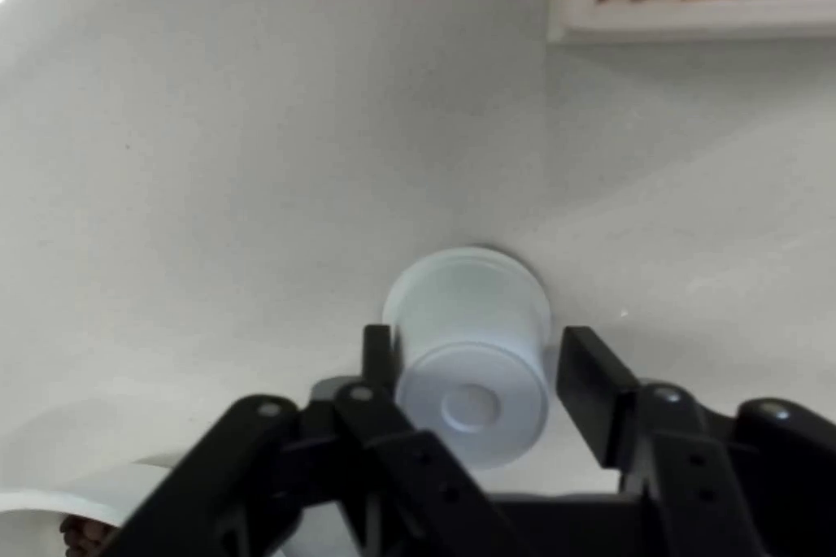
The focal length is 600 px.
longest extent of the small white cup - 6.1 centimeters
